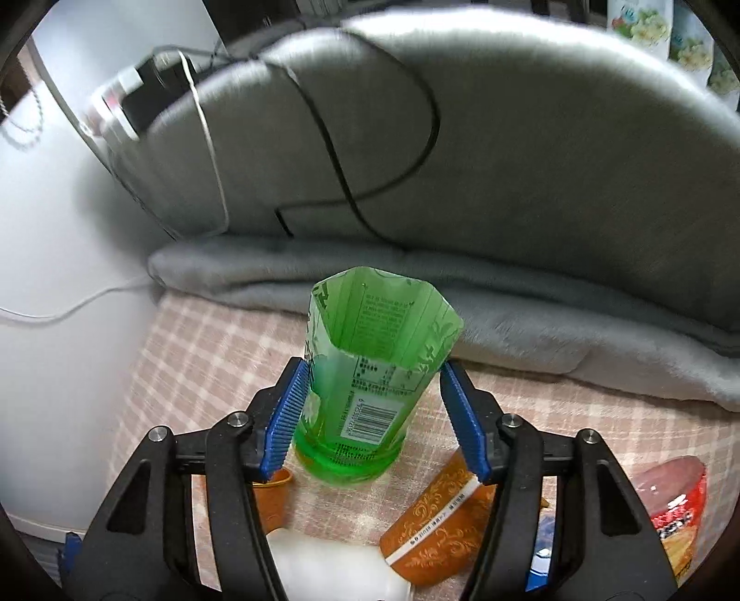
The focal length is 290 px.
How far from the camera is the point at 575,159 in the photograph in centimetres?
9.0

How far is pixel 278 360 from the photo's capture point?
0.781ft

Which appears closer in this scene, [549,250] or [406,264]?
[549,250]

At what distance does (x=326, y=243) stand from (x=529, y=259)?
0.15 m

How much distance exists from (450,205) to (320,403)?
11.8 cm

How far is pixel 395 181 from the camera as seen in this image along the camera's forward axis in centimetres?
14.5

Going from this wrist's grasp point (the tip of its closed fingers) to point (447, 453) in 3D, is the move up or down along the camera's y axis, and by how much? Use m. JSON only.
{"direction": "down", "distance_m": 0.076}

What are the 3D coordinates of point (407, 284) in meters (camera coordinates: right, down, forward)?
(0.015, -0.003, 0.116)

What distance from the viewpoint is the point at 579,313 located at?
146 mm

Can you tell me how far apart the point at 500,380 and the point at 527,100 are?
0.586ft

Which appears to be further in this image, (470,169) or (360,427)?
(470,169)

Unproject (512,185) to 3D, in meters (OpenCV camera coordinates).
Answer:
(0.068, -0.052, 0.119)

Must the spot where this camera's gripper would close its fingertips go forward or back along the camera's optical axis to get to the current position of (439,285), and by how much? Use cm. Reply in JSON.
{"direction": "forward", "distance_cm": 5.7}

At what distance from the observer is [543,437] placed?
0.07 m

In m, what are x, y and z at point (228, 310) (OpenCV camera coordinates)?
(-0.154, 0.020, 0.281)

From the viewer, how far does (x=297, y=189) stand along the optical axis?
7.05 inches

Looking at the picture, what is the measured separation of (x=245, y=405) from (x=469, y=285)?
0.21 metres

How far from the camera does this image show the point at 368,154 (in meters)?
0.13

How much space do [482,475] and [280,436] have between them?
59 mm

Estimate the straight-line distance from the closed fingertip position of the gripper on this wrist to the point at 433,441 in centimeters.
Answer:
9.5

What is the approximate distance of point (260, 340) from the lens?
0.25 m

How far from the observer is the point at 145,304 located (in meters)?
0.35

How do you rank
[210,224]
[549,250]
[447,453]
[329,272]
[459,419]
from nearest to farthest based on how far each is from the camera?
1. [459,419]
2. [549,250]
3. [447,453]
4. [329,272]
5. [210,224]

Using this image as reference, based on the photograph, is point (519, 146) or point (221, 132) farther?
point (221, 132)

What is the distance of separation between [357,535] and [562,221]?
0.800ft

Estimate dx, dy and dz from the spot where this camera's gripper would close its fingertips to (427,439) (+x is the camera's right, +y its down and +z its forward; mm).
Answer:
(39, 67, 51)

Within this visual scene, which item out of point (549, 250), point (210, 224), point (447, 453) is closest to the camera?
point (549, 250)
